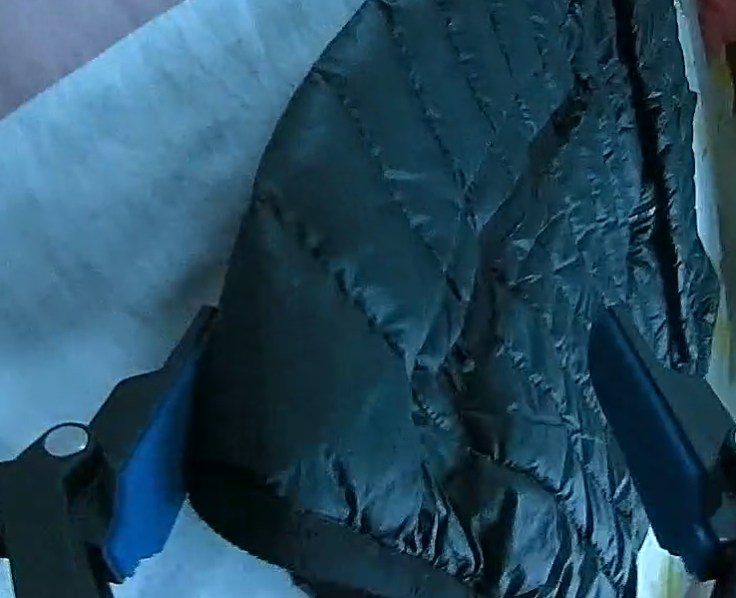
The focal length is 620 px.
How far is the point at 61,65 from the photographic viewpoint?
0.099 m

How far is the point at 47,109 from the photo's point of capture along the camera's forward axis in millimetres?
98

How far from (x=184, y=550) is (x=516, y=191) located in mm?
170

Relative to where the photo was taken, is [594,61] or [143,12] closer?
[143,12]

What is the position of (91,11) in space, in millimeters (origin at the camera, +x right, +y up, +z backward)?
(-55, 53, -102)

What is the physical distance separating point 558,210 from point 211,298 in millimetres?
176

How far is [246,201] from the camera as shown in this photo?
0.140m

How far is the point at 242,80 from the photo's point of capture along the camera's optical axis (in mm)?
136

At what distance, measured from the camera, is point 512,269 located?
21.2 cm

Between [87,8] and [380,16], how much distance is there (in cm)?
9.0

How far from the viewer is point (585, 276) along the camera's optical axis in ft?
0.885

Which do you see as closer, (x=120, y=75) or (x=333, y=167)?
(x=120, y=75)

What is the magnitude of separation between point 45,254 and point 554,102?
0.752ft

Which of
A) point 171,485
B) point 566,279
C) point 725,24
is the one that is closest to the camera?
point 171,485

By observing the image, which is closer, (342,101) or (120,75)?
(120,75)

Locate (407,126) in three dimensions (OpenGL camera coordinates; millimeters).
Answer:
(10, 46, -162)

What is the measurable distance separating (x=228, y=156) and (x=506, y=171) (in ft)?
0.382

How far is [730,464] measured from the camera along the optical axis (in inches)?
2.83

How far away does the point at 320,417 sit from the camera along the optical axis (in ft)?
0.389

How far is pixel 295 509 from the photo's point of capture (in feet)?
0.360

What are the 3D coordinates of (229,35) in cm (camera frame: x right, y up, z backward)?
(-3.3, 6.0, -13.1)

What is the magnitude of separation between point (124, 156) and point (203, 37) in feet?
0.114

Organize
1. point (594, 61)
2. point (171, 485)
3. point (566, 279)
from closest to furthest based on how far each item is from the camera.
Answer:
point (171, 485) → point (566, 279) → point (594, 61)
